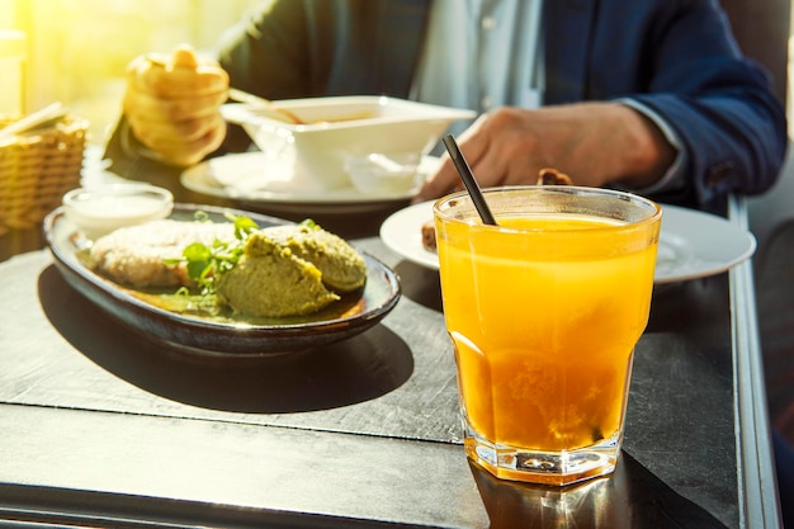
How far into the scene is the white patty, counting from the camera? 0.744 metres
What is the depth value of the white plate at 675,245? 0.818 metres
is the black oval plate at 222,329 further away than 0.5 metres from cam
Reply YES or NO. YES
I need the actual distance from the surface at 641,45 to the white bowl at 341,131, not the on-screen one. 0.471 metres
Find the distance between the white bowl at 341,131 and the camera. 0.968 metres
Need the camera-distance difference: the surface at 641,45 minus the surface at 311,438. 0.740 metres
